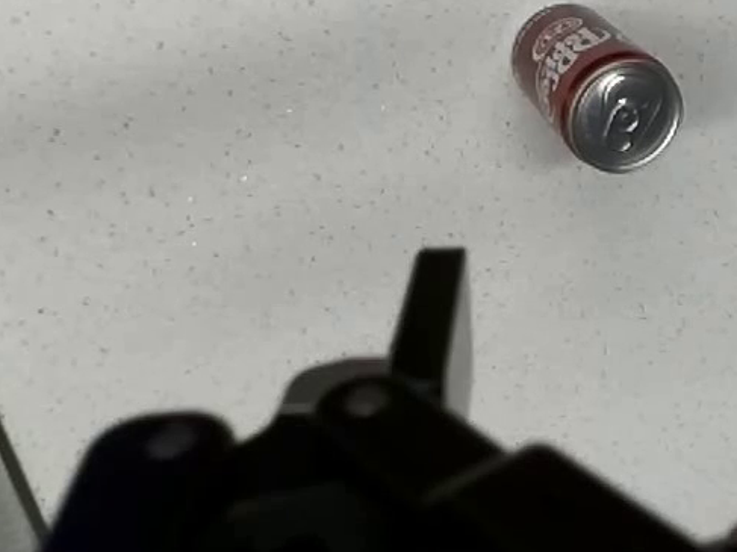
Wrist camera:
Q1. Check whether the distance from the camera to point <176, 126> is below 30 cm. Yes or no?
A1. no

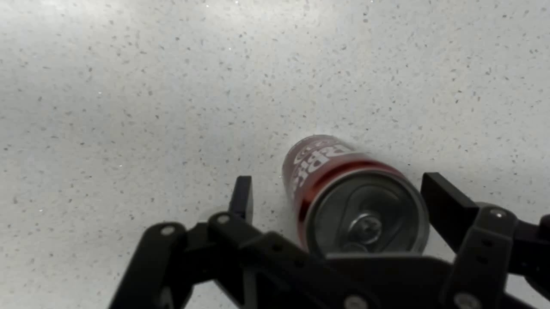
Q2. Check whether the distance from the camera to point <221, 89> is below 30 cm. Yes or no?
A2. yes

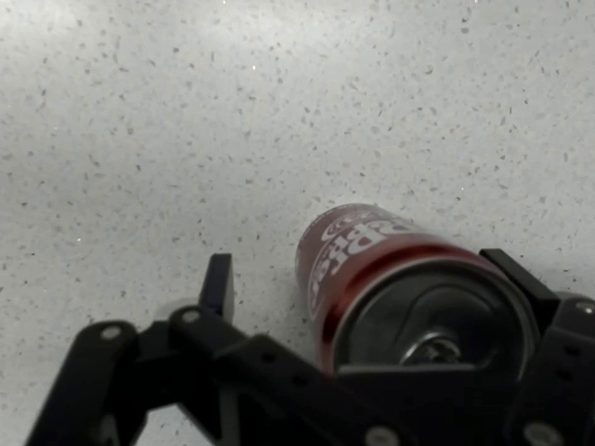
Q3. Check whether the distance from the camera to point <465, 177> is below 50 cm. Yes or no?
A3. yes

